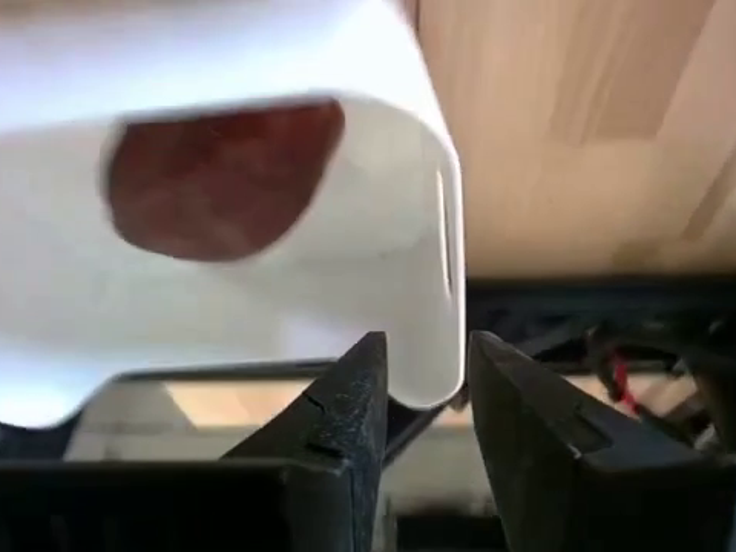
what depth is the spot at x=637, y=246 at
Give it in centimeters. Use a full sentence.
The camera is separated from the spot at x=637, y=246 by 23.8 cm.
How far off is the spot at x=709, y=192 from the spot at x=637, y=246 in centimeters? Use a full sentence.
The spot at x=709, y=192 lies at a distance from the spot at x=637, y=246 of about 3.9 cm.
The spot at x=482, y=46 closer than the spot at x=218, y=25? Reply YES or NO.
NO.
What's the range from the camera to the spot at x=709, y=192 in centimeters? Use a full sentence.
In camera coordinates, the spot at x=709, y=192 has a depth of 21.1 cm.
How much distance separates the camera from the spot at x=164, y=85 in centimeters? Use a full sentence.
The photo places the spot at x=164, y=85 at a depth of 11.7 cm.
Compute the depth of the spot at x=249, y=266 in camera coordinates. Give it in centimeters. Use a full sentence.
The spot at x=249, y=266 appears at a camera distance of 25.1 cm.
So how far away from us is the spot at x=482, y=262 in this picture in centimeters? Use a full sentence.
The estimated depth of the spot at x=482, y=262 from the camera is 25.4 cm.
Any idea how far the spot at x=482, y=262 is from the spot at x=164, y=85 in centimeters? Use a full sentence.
Measured point to point, the spot at x=482, y=262 and the spot at x=164, y=85 are 17.7 cm apart.
